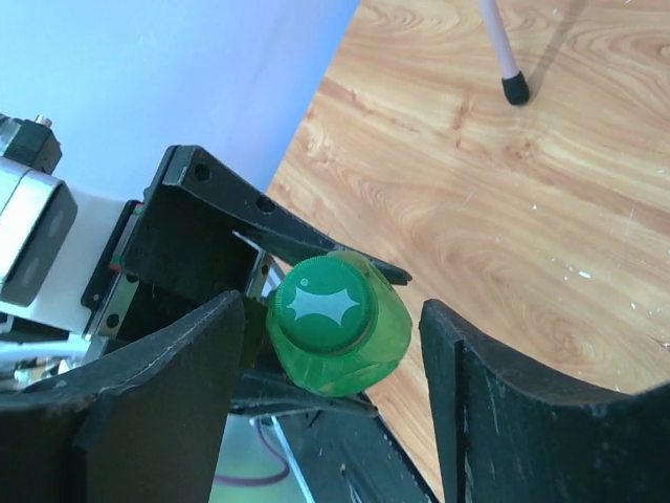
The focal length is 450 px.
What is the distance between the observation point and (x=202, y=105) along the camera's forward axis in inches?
26.47

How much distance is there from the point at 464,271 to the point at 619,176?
14.1cm

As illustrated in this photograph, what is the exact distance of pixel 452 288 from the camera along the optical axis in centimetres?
40.1

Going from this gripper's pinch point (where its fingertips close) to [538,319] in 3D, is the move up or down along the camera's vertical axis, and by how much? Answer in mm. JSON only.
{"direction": "down", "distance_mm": 33}

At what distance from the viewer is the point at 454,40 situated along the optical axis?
483 mm

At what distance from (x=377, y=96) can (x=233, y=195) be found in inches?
16.38

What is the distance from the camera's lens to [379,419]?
1.424 ft

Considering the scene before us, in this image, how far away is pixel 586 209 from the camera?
1.060 feet

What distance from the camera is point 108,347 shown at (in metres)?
0.17

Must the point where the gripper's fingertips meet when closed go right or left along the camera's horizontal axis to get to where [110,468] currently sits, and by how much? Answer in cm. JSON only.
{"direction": "left", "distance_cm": 3.3}

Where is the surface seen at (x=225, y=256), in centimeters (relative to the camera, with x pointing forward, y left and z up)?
(22.7, 5.5, -0.2)

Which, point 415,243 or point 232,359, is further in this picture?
point 415,243

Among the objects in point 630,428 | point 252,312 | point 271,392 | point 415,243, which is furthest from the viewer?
point 415,243

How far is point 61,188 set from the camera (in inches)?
5.89

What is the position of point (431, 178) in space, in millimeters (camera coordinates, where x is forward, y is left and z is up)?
(458, -99, 75)

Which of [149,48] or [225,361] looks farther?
[149,48]

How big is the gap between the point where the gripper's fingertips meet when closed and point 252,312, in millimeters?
99

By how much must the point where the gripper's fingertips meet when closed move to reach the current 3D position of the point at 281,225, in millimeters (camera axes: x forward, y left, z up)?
(63, 24, 29)

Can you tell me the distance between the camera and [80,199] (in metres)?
0.18

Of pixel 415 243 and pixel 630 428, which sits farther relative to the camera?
pixel 415 243

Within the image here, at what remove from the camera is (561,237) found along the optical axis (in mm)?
333

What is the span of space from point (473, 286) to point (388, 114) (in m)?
0.26

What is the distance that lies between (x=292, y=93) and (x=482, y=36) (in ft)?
1.11

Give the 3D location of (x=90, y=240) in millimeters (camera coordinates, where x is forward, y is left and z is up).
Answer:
(184, 99, 4)

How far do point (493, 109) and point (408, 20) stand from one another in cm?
22.2

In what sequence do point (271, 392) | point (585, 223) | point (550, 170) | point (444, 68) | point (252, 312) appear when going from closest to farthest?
1. point (271, 392)
2. point (252, 312)
3. point (585, 223)
4. point (550, 170)
5. point (444, 68)

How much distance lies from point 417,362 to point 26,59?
1.953 feet
